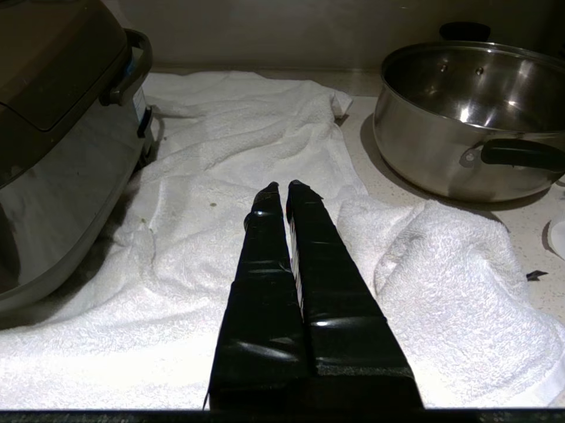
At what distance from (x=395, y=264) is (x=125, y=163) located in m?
0.29

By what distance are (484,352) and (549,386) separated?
0.05 metres

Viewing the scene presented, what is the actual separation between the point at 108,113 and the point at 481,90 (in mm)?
502

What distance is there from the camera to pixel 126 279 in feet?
1.16

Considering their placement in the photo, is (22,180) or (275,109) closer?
(22,180)

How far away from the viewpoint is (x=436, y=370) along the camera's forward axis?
288 mm

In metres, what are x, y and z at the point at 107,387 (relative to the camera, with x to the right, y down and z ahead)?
(-0.138, 0.139, 0.286)

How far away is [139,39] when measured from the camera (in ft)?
1.44

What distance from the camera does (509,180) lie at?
1.393 feet

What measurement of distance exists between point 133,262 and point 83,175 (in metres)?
0.10

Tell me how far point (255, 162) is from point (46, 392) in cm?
33.3

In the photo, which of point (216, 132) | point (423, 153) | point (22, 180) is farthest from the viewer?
point (216, 132)

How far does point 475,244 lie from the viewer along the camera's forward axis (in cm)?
32.5

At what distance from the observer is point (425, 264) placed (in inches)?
12.28

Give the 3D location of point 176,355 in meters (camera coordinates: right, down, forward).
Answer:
(-0.088, 0.119, 0.304)

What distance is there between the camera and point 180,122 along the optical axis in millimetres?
567

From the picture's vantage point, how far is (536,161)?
0.35 meters

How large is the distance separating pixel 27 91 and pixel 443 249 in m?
0.34

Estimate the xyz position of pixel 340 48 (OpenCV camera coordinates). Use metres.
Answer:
(0.096, -0.277, 0.645)

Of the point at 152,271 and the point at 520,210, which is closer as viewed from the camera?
the point at 152,271

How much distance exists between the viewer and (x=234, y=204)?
0.43 metres

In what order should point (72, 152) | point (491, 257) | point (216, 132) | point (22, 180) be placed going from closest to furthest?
point (22, 180), point (72, 152), point (491, 257), point (216, 132)

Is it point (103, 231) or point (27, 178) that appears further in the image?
point (103, 231)
